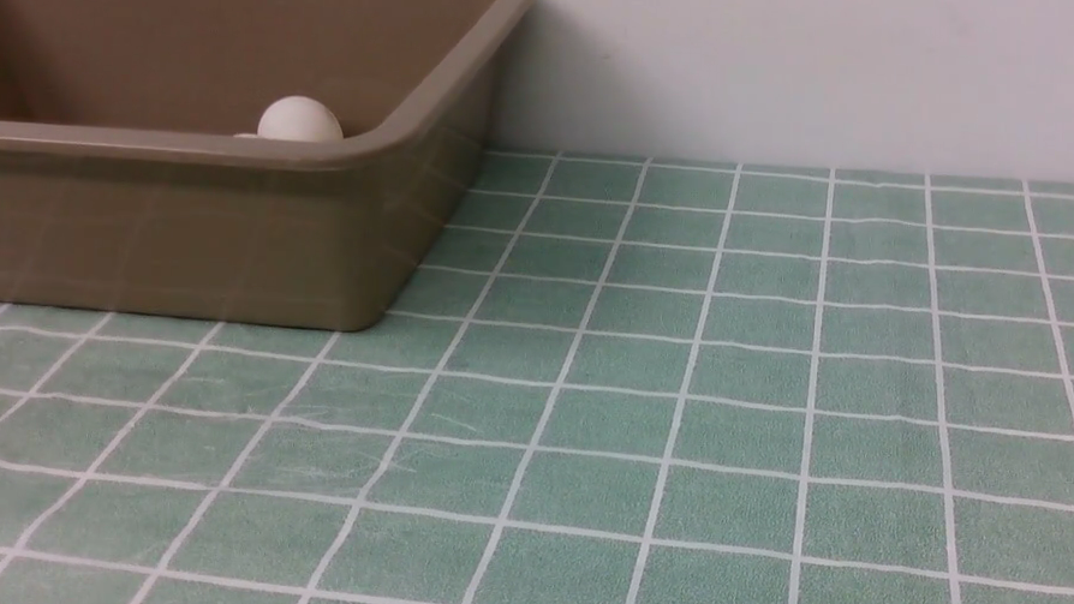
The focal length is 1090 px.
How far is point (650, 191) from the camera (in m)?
0.55
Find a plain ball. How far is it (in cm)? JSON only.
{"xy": [298, 118], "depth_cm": 52.8}
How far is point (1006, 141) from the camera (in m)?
0.56
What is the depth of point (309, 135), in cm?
52.6
